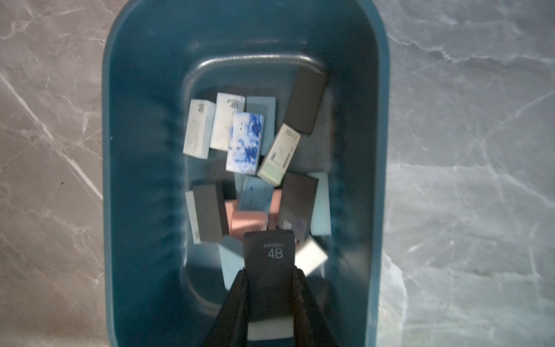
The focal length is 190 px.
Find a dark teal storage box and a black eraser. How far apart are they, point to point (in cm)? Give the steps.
Dark teal storage box: at (186, 49), depth ~ 15.3 cm
Black eraser: at (309, 86), depth ~ 15.3 cm
Gap across the image ~ 10.1 cm
Depth gap = 15.3 - 15.3 = 0.0 cm
Distance = sqrt(gap across the image**2 + depth gap**2) = sqrt(10.1**2 + 0.0**2) = 10.1 cm
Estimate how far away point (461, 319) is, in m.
0.160
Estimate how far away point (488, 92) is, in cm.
14.9
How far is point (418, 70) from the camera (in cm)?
15.4
